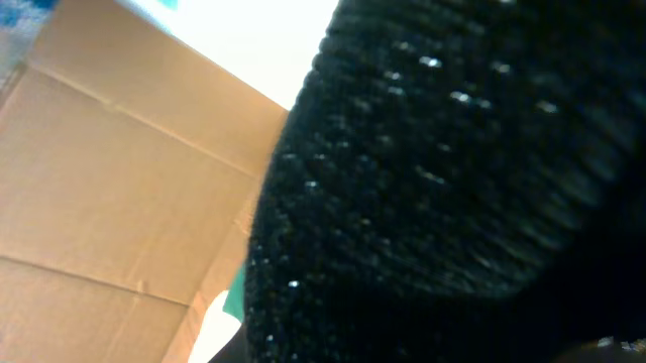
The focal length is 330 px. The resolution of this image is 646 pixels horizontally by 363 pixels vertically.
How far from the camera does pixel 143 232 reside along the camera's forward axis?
31.49 inches

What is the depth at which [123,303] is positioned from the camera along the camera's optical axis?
2.599 feet

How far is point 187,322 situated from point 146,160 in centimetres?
41.5

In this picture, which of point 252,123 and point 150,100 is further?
point 252,123

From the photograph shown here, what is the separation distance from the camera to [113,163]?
762 mm

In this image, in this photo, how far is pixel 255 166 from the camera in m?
0.91

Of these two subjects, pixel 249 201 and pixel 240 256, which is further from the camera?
pixel 249 201

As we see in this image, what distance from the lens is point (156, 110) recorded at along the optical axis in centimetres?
79.2

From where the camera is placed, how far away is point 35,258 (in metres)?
0.71

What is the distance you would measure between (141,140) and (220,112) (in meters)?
0.20

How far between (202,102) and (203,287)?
0.47m

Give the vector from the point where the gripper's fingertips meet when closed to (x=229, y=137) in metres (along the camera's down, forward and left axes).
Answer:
(-0.148, 0.774, 0.240)

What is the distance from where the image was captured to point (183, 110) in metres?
0.82

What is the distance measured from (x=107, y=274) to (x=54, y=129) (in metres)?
0.35

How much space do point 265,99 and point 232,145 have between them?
15.8 centimetres

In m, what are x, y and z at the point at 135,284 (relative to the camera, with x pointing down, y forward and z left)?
(0.258, 0.801, 0.454)

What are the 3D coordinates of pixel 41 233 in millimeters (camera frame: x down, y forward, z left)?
(118, 714, 613)

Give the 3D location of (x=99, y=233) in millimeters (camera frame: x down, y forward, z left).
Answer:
(125, 761, 517)

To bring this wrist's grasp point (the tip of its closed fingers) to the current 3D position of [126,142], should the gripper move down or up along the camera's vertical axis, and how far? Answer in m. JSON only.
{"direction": "up", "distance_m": 0.123}

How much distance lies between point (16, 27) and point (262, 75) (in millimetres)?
512

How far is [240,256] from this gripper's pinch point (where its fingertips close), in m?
0.67

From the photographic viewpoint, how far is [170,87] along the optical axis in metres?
0.80

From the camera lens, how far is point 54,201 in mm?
719

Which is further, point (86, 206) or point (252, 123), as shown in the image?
point (252, 123)
